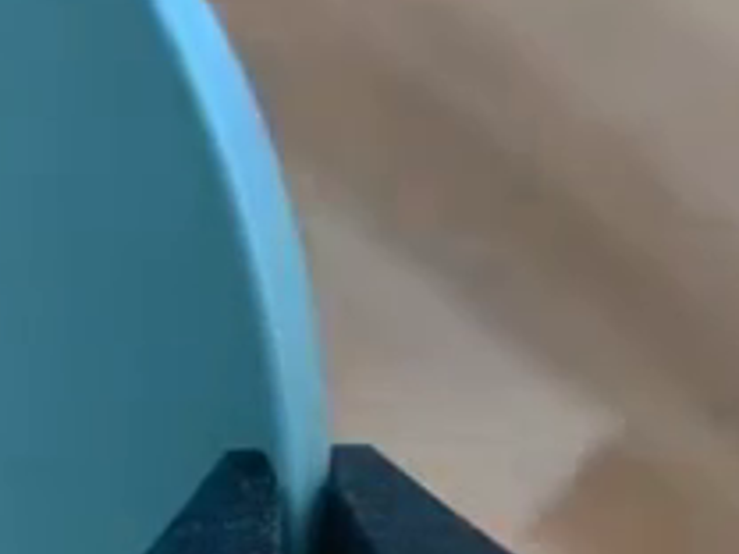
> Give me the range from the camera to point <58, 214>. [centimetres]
Roughly 11.7 centimetres.
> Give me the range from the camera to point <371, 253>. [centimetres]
The camera is 27.4 centimetres from point <371, 253>.
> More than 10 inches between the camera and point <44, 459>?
no
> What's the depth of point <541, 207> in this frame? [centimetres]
Looks like 27.8 centimetres.
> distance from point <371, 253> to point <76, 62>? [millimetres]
Estimated: 166 millimetres.
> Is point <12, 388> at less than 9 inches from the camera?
yes
